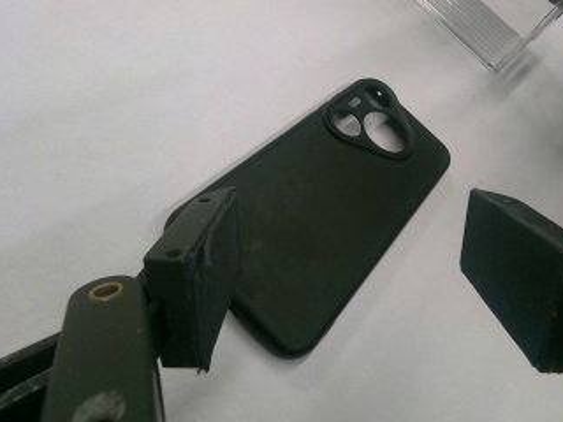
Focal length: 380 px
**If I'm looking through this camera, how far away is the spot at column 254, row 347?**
0.151 m.

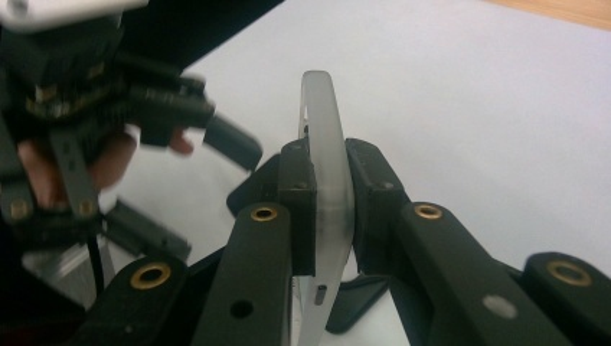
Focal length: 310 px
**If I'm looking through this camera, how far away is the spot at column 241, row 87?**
0.413 m.

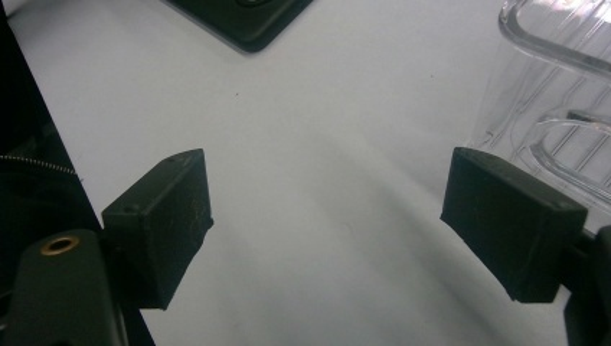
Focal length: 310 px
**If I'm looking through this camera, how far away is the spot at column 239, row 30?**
0.202 m.

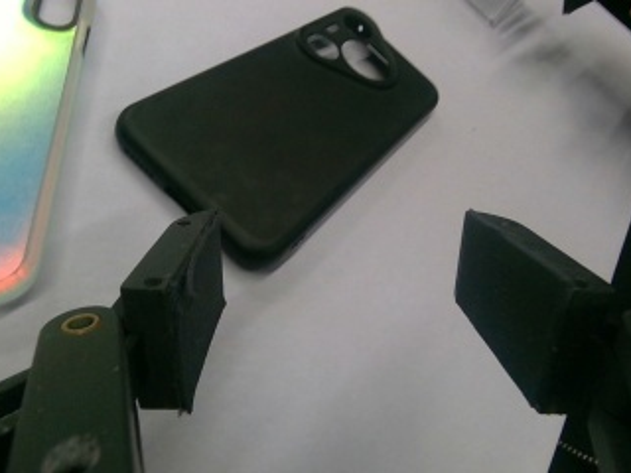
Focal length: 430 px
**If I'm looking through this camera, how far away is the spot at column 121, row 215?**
0.141 m.

